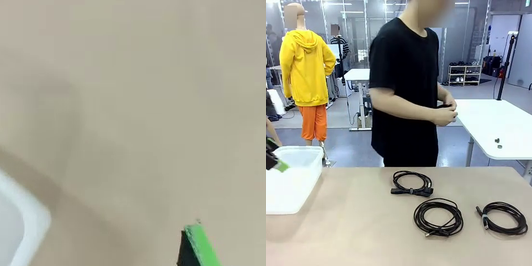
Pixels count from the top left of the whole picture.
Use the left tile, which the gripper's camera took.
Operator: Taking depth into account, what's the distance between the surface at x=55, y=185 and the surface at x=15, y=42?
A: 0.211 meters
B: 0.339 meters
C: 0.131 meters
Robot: A
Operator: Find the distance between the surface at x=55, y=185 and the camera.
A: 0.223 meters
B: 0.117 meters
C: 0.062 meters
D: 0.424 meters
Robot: D
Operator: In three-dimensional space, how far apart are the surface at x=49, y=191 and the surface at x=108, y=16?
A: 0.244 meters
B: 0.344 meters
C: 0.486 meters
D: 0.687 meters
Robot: A
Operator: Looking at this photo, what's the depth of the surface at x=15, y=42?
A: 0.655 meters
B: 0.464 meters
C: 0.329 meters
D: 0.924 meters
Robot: B
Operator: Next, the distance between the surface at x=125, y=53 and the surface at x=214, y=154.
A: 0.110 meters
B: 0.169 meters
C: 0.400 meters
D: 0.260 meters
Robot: B
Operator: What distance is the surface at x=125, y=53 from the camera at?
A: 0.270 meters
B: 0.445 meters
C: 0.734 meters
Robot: B
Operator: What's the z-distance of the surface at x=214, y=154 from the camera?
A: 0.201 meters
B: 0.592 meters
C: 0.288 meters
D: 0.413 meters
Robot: D
